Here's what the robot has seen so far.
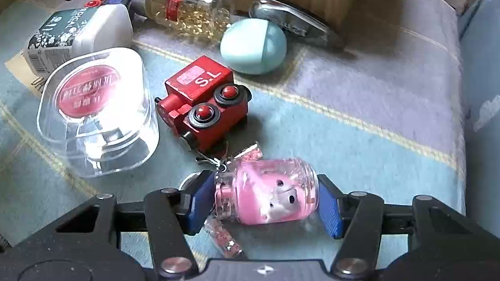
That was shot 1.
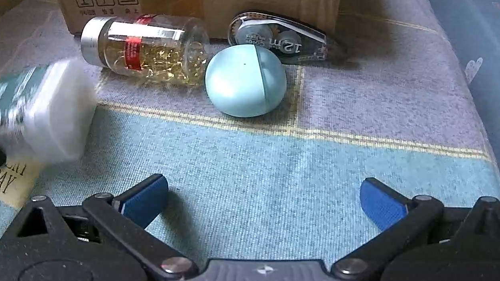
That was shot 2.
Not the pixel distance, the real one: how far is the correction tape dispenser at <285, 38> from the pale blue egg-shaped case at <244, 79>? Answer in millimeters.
Roughly 49 millimeters in a straight line.
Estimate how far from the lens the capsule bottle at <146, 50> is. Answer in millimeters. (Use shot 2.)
Maybe 176 millimeters.
